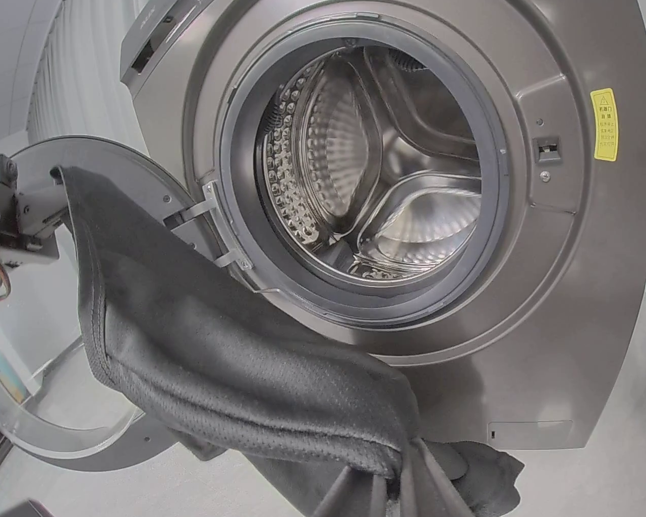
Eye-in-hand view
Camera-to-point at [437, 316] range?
Roughly 26.3 centimetres
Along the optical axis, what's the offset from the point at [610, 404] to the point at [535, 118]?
Roughly -10.5 centimetres
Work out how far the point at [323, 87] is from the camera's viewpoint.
Roughly 50.5 centimetres
